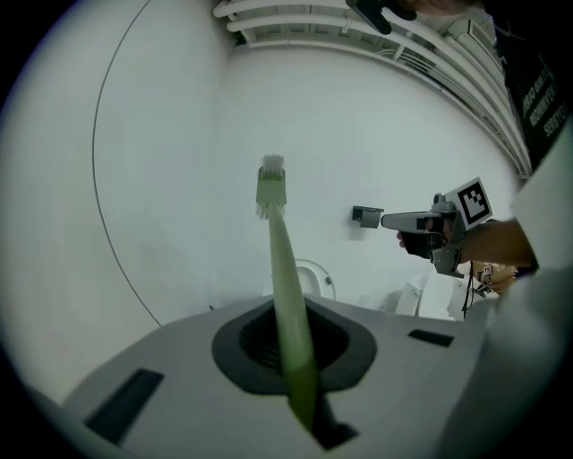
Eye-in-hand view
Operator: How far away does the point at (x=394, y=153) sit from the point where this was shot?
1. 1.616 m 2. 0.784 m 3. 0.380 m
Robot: 2
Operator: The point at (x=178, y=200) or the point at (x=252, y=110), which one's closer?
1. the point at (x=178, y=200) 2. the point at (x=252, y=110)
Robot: 1
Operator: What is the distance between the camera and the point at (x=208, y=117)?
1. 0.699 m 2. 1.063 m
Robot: 1
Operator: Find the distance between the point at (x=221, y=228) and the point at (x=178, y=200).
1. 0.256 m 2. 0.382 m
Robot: 2
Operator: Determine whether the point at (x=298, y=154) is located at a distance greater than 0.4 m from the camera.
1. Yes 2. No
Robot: 1
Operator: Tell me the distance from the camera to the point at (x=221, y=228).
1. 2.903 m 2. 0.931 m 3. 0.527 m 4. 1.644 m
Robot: 2
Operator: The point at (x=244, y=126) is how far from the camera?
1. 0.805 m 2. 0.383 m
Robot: 1
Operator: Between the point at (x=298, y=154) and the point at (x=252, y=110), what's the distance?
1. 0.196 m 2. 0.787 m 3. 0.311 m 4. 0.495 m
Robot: 4
